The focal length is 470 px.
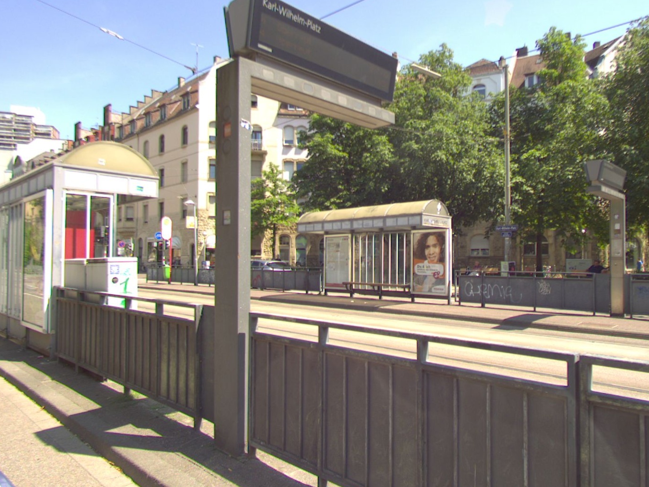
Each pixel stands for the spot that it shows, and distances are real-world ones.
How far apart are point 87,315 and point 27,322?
84.7 inches

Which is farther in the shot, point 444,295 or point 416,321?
point 444,295

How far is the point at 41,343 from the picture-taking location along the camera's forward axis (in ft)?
22.6

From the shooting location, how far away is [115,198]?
28.4 feet

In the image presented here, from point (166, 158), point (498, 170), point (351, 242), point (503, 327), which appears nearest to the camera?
point (503, 327)

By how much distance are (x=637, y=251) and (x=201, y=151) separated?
131 ft

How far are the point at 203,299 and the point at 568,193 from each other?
17.9 metres

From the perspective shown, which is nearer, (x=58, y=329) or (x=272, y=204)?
(x=58, y=329)

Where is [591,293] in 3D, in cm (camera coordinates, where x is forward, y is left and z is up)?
(1034, -612, -110)

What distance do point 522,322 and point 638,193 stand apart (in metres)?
9.64

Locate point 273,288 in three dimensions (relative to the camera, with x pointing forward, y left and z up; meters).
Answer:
(19.17, 1.99, -1.75)

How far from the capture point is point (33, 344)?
23.5 ft

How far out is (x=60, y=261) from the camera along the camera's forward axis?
6.65 meters

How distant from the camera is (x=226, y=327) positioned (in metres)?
10.6

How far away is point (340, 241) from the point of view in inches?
644

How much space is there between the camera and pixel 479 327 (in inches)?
389

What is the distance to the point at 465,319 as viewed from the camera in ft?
34.7

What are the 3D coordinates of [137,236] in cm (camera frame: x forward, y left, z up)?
(5500, 2081, 73)

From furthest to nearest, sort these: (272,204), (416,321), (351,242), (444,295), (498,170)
(272,204) > (498,170) > (351,242) > (444,295) > (416,321)

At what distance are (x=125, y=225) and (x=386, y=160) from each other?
3960cm

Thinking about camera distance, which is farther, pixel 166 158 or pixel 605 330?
pixel 166 158

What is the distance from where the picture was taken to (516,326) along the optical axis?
382 inches

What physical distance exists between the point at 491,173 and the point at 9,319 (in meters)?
19.7
